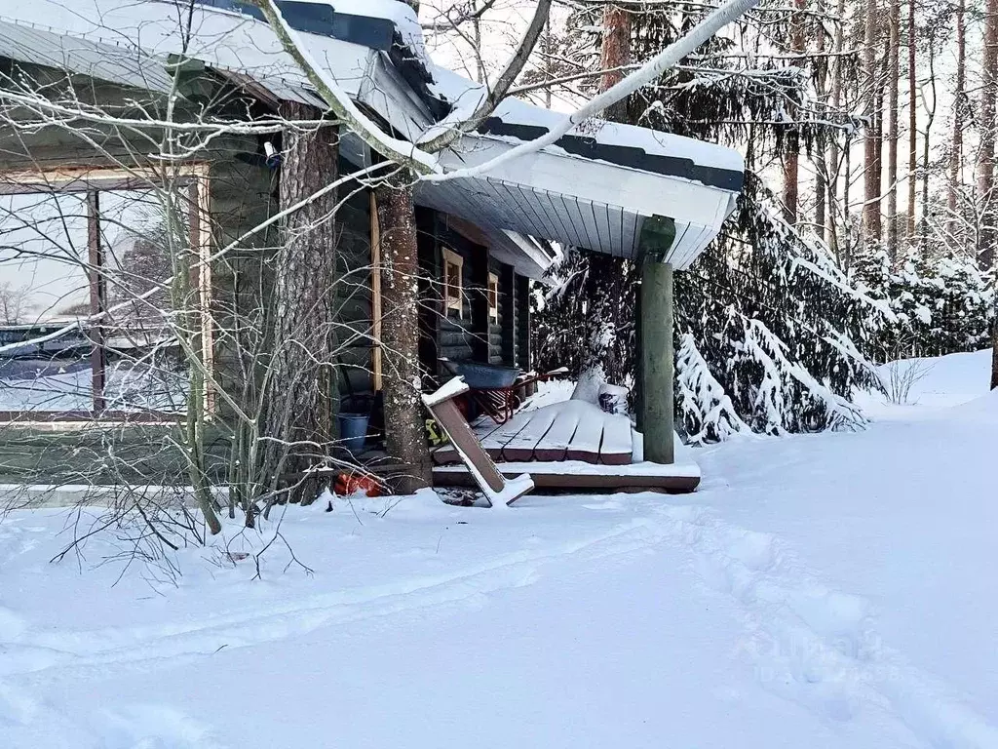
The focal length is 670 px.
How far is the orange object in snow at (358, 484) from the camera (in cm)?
428.1
